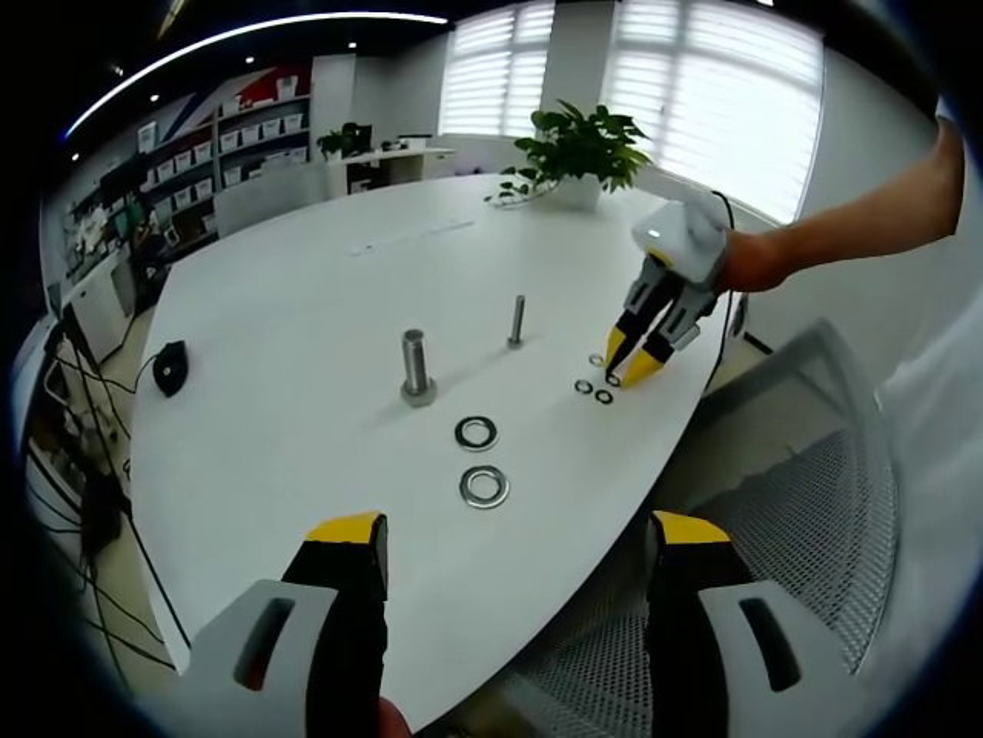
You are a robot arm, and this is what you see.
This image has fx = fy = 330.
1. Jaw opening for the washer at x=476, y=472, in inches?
about 1.4 in
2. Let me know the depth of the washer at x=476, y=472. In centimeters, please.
about 24.2 cm
